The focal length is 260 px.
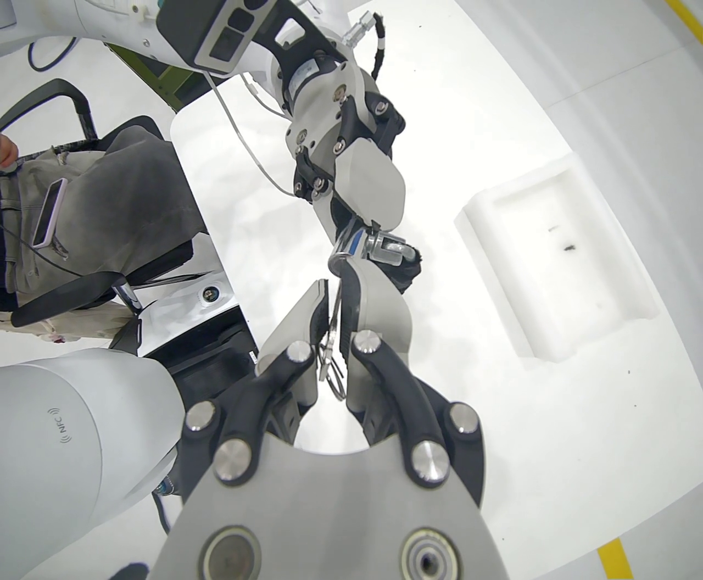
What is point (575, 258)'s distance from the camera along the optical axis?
37.1 centimetres

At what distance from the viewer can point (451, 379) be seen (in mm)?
396

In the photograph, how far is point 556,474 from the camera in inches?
14.18

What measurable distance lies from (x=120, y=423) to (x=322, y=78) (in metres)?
0.432

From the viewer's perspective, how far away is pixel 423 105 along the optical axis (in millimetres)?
437

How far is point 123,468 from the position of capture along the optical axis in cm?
29.5

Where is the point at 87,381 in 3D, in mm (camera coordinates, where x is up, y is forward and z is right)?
(-122, 303, -307)

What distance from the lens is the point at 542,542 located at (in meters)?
0.352

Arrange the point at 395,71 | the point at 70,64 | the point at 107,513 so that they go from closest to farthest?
1. the point at 107,513
2. the point at 395,71
3. the point at 70,64

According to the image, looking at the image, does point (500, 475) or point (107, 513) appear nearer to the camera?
point (107, 513)

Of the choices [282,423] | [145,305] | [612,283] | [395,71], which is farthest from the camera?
[145,305]

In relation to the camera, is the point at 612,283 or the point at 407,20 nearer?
the point at 612,283

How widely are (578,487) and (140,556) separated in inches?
67.99

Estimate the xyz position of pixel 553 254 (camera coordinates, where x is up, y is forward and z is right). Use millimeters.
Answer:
(41, 377, 323)

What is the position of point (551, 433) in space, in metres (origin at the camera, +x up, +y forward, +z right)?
(-0.228, 0.367, 0.319)

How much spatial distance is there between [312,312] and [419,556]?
3.01 inches

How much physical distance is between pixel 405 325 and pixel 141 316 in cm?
94.4

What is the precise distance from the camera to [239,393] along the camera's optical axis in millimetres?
76

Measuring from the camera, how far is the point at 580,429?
361 millimetres

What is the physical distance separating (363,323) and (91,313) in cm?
93.8

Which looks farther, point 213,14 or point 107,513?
point 107,513

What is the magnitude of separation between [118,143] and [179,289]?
1.372 feet

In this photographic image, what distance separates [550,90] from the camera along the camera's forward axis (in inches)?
38.69
